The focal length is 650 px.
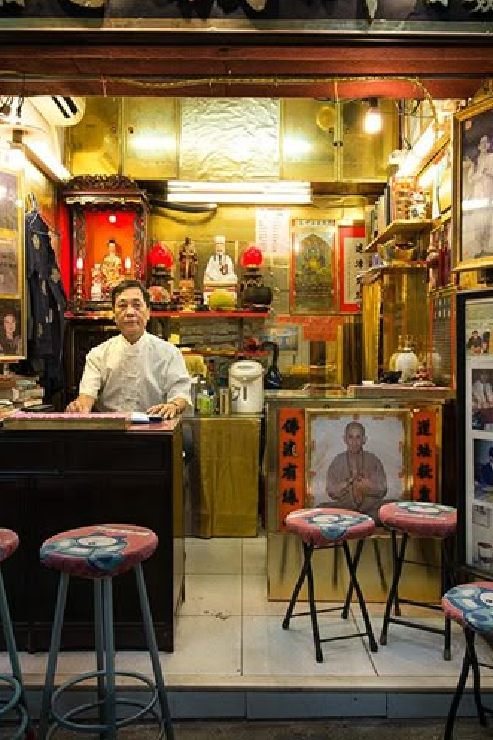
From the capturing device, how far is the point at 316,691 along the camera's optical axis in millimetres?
3101

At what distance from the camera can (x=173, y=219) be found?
710 cm

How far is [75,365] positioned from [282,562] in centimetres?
345

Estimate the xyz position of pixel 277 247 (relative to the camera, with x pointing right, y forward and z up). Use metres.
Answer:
(0.34, 7.14, 1.36)

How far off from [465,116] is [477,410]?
1514 millimetres

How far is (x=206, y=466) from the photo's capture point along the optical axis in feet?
19.0

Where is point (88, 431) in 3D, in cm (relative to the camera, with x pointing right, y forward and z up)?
(-84, 343, -32)

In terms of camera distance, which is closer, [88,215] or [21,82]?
[21,82]

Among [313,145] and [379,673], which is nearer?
[379,673]

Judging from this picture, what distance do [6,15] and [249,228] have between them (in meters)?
4.21

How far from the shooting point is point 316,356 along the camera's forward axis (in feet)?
23.6

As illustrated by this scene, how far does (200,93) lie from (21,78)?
3.44ft

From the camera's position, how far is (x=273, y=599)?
4153 millimetres

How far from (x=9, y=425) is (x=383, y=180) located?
488cm

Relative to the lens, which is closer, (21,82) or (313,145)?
(21,82)

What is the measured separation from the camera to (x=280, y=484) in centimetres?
406

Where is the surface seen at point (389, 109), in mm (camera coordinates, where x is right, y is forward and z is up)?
(1507, 6765, 2756)

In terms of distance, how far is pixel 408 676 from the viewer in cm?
322

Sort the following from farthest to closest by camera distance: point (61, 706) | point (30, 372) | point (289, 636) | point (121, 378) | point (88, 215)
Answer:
point (88, 215) > point (30, 372) > point (121, 378) > point (289, 636) > point (61, 706)

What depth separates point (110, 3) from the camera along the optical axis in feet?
10.3

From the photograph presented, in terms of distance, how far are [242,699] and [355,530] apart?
0.95 m

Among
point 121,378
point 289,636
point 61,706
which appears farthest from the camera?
point 121,378

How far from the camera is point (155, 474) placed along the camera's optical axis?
345 cm
